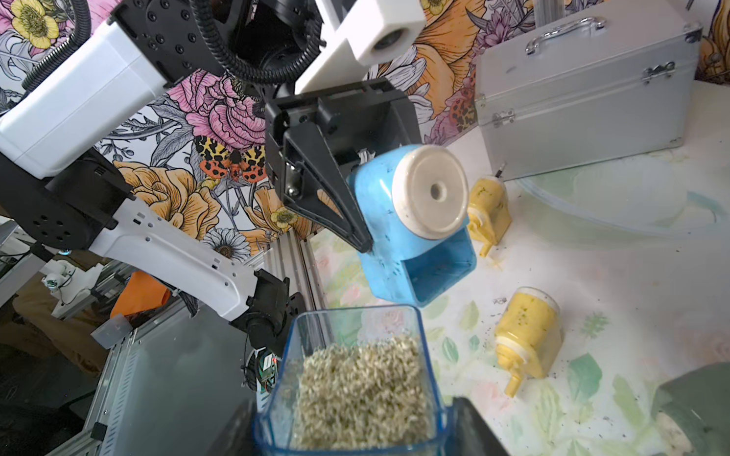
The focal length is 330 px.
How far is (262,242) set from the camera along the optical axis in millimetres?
792

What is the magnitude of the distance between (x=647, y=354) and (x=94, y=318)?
1.411 meters

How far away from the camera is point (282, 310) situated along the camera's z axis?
1.597ft

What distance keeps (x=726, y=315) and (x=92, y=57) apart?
2.022 feet

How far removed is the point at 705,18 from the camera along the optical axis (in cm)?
49.5

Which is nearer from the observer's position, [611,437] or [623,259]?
[611,437]

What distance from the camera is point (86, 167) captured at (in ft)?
1.099

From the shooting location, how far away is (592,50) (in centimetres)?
44.8

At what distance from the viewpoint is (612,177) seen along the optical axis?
50.0cm

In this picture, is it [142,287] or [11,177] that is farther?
[142,287]

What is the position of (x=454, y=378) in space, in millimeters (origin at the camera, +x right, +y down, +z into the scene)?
(113, 180, 425)

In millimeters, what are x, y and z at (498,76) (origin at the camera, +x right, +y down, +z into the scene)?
(203, -217, 512)

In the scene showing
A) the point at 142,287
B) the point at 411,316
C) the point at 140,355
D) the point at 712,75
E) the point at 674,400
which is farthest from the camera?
the point at 142,287

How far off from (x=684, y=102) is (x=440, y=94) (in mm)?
402

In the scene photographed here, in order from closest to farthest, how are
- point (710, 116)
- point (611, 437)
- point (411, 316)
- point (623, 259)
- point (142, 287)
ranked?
1. point (411, 316)
2. point (611, 437)
3. point (623, 259)
4. point (710, 116)
5. point (142, 287)

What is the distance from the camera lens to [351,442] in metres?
0.087

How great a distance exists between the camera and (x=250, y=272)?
1.593 ft

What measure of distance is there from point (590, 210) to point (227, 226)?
0.689 meters

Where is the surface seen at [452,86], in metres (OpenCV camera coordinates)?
(0.192, -0.291, 0.732)

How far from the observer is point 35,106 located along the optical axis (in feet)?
0.856

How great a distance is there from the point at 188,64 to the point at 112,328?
841 mm

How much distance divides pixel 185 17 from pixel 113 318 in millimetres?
876

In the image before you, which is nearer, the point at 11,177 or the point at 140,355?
the point at 11,177
